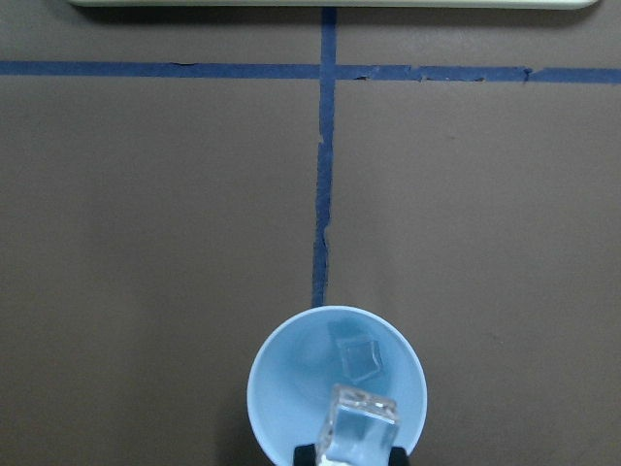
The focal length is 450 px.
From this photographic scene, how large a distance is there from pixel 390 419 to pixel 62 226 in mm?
239

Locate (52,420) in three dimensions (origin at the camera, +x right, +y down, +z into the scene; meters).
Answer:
(-0.161, 0.118, 0.277)

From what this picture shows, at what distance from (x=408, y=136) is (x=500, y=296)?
0.11m

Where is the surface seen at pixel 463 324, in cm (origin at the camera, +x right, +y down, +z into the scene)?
(9.2, 5.7, 27.3)

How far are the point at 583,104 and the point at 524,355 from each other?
0.16 metres

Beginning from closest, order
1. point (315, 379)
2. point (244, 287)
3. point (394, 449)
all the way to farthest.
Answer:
1. point (394, 449)
2. point (315, 379)
3. point (244, 287)

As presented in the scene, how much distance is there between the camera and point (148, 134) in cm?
29.1

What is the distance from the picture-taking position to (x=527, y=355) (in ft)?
0.89

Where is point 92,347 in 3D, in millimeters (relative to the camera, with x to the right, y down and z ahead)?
(-137, 72, 281)

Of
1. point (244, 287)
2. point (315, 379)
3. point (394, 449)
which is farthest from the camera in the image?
point (244, 287)

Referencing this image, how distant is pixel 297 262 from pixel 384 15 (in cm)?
17.1

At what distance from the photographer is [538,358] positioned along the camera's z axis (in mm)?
269

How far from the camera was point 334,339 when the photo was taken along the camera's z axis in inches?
10.14

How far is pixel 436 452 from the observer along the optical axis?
267mm

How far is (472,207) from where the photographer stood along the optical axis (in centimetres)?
27.9

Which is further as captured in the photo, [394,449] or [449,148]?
[449,148]

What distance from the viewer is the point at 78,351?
281 millimetres

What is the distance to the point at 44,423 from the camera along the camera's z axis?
0.28 metres

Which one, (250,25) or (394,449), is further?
(250,25)

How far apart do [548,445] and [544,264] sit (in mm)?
107

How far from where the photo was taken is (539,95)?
0.930 ft

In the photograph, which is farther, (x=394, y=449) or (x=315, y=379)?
(x=315, y=379)

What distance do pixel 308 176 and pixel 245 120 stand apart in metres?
0.05
